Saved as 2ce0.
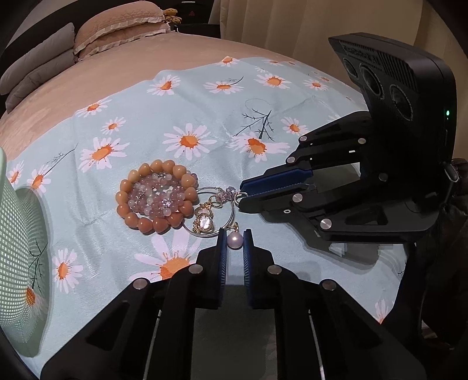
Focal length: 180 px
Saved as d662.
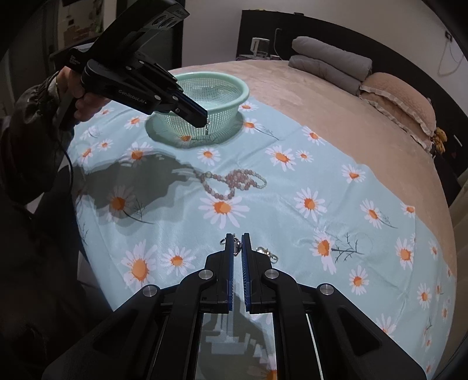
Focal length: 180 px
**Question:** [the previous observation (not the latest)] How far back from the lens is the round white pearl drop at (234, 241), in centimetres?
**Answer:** 12.4

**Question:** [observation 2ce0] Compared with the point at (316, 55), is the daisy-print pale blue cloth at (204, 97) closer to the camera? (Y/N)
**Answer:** Y

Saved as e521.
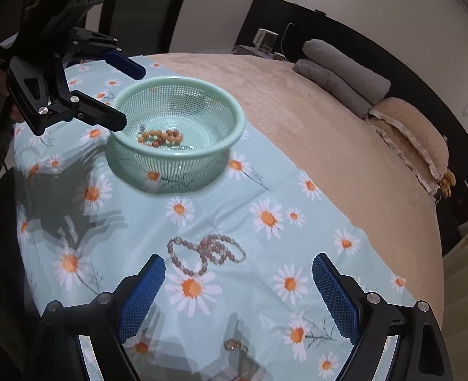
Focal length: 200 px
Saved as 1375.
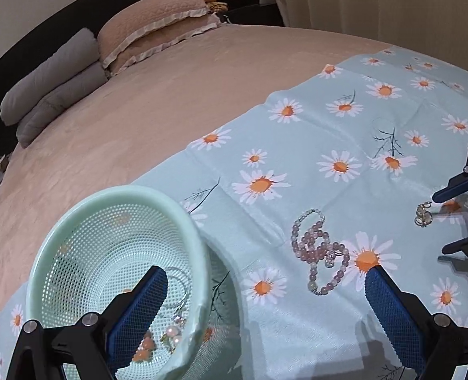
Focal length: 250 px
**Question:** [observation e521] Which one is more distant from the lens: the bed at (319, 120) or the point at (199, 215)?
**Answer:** bed at (319, 120)

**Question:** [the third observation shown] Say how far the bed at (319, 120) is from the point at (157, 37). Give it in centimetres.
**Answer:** 164.1

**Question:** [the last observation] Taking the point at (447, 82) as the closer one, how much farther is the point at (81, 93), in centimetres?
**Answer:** 64.8

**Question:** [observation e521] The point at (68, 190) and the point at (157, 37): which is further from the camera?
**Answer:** point at (157, 37)

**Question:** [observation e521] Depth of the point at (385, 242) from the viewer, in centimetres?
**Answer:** 36.4

